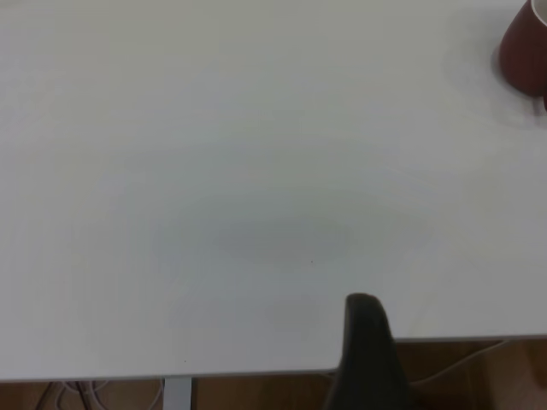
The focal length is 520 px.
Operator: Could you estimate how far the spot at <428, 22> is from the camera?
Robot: 61.1 centimeters.
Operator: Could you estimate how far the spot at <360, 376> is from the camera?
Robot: 9.1 centimeters.
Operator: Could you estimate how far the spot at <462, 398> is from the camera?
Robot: 111.0 centimeters.
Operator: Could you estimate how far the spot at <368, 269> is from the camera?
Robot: 47.9 centimeters.
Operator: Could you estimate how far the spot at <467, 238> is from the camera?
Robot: 49.3 centimeters.
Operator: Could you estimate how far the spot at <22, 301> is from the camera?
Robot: 46.7 centimeters.
